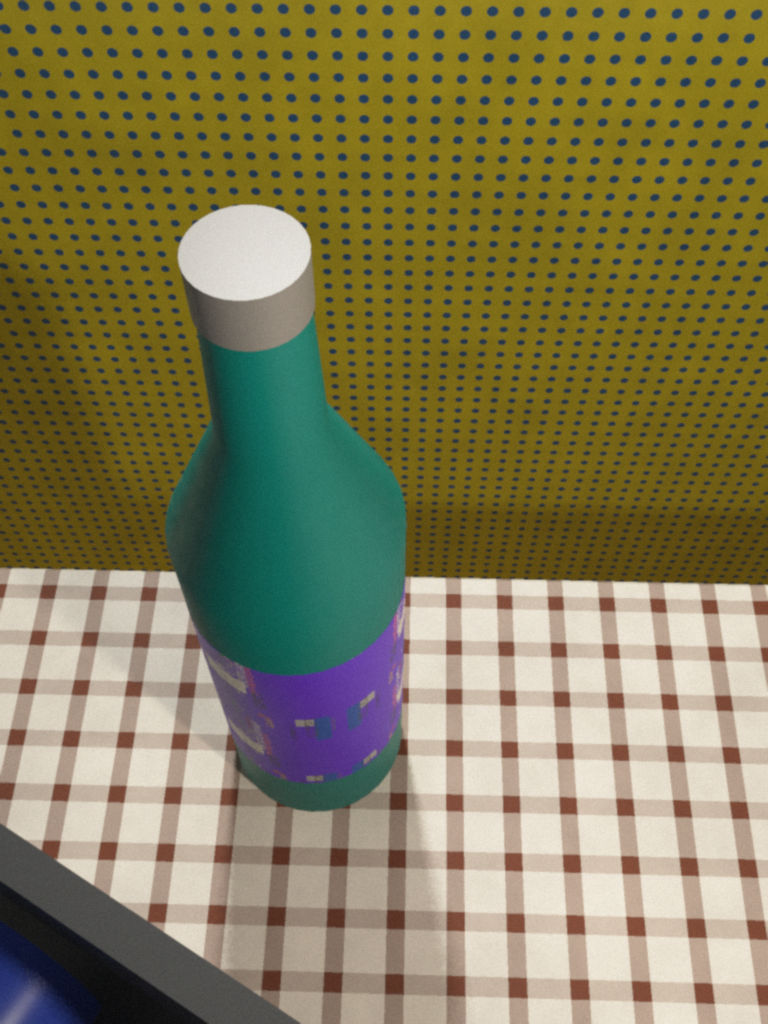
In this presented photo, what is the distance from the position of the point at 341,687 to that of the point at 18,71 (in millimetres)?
458

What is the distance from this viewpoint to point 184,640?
1.724 ft

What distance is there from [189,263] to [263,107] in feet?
1.473

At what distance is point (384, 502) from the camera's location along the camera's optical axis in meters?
0.328

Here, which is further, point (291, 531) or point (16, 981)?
point (16, 981)

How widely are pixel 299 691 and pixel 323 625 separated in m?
0.047

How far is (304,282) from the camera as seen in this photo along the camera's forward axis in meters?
0.245

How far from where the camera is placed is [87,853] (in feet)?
1.549

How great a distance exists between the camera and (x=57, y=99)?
0.650 meters

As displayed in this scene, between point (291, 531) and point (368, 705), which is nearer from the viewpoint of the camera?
point (291, 531)

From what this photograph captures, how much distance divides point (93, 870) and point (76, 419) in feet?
1.736

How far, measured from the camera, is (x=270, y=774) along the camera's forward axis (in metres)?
0.450

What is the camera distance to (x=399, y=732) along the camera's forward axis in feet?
1.571

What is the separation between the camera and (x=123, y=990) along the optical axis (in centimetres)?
44.0

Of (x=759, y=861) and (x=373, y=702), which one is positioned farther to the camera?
(x=759, y=861)

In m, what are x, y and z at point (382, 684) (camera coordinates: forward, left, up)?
(0.397, 0.001, -0.063)

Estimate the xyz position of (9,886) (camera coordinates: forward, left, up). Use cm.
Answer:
(30.0, 10.3, -10.3)
